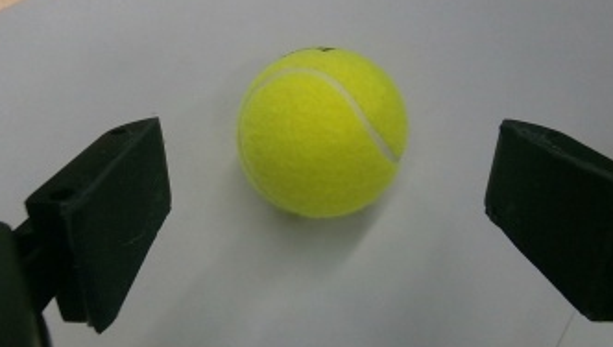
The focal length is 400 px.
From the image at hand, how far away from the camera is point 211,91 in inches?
7.75

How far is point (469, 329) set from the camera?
17.0 cm

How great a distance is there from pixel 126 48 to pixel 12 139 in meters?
0.07

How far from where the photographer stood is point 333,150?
0.13 meters

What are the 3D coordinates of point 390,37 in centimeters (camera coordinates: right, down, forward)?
(4.9, -7.9, 23.4)

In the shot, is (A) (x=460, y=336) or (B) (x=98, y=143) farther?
(A) (x=460, y=336)

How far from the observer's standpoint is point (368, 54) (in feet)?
0.74

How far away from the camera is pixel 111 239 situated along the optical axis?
76 mm

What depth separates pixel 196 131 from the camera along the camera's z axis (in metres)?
0.19

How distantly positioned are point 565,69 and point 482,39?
0.06 metres

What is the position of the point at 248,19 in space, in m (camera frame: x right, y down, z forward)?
(-0.032, -0.085, 0.220)

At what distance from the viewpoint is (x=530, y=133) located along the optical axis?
89mm

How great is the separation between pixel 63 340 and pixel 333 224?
0.369 ft

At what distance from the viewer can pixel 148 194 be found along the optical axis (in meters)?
0.09

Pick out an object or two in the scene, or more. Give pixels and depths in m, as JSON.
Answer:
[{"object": "ball", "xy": [322, 131], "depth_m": 0.131}]

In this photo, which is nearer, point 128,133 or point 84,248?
point 84,248

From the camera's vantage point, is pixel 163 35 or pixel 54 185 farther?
pixel 163 35

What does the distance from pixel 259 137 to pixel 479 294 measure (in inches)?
4.74
